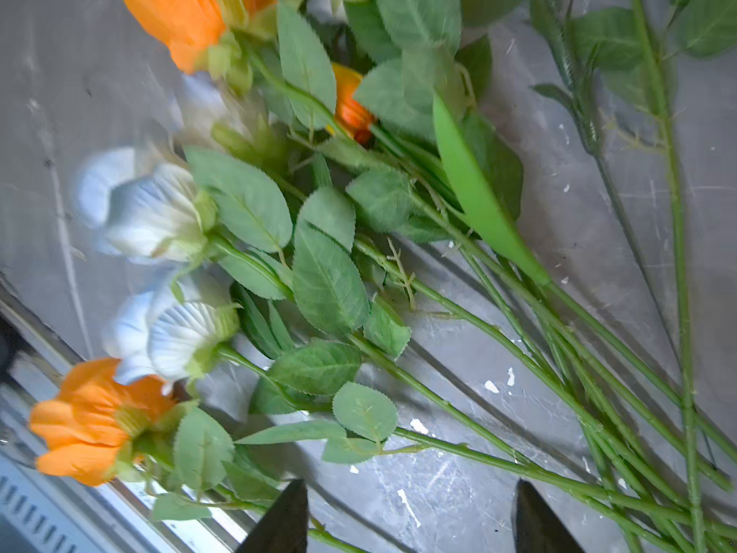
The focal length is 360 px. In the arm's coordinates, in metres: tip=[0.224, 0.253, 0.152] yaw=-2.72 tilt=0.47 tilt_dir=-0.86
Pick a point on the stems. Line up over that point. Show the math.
Stems: pixel (598, 415)
Going straight down, the gripper lands at: (438, 371)
Offset right in the picture ≈ 0.099 m
Offset up in the picture ≈ -0.021 m
Picture right, in the arm's axes = (cos(yaw), sin(yaw)) = (cos(-2.72), sin(-2.72)) = (-0.912, -0.409)
Picture up, in the arm's axes = (-sin(yaw), cos(yaw)) = (0.409, -0.912)
Move = offset right × picture right + offset up × picture up = 0.099 × (-0.912, -0.409) + (-0.021) × (0.409, -0.912) = (-0.099, -0.021) m
Target = tip + move = (0.224, 0.253) + (-0.099, -0.021) = (0.125, 0.232) m
Length of the move = √((-0.099)² + (-0.021)²) = 0.101 m
Lined up before moving (within 0.02 m)? 0.101 ≥ 0.02, so no
